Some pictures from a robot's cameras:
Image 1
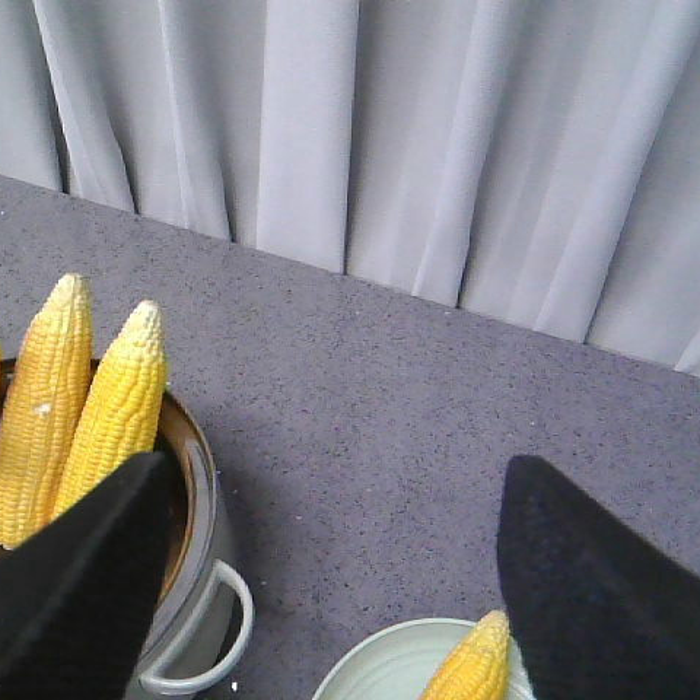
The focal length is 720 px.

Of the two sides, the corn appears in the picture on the left.
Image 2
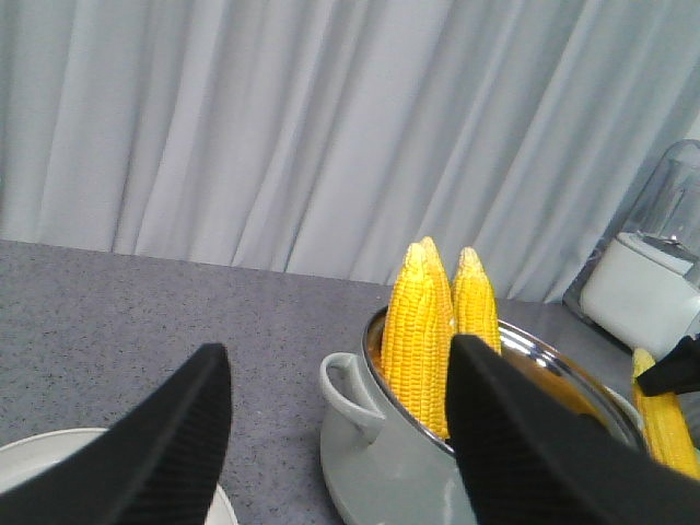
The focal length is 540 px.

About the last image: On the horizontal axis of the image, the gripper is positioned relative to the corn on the left.
